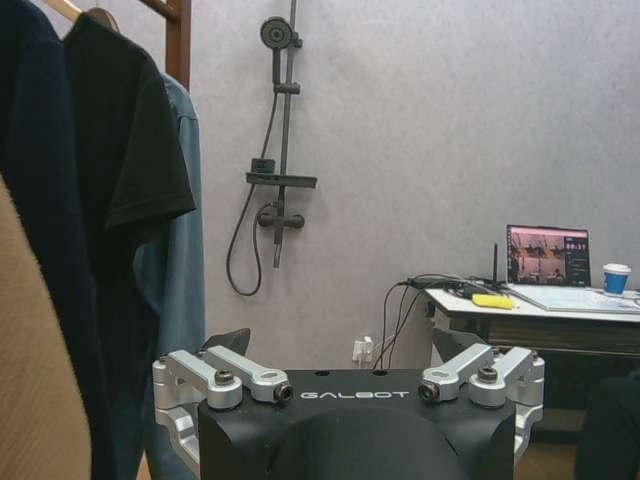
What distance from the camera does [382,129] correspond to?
63.76 inches

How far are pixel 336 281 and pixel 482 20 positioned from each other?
4.000ft

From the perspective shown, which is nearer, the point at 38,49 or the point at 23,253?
the point at 23,253

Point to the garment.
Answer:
(182,279)

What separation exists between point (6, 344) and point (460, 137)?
5.450 feet

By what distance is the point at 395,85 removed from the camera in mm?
1600

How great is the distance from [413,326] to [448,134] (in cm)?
82.5

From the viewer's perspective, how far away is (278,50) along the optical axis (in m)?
1.441

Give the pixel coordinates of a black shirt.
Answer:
(120, 179)

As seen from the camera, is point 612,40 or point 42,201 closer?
point 42,201

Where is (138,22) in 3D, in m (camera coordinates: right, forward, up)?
(-0.733, 1.554, 0.890)

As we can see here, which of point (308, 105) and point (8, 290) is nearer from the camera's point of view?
point (8, 290)

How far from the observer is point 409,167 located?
1.639m

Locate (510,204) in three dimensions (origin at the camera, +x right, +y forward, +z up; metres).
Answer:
(0.799, 1.663, 0.173)

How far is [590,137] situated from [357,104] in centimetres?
98.8

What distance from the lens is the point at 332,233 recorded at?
166.7cm

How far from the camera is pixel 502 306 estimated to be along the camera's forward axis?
1225 millimetres

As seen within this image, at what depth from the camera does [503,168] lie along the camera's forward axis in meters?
1.645

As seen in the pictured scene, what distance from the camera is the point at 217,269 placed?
1.674m
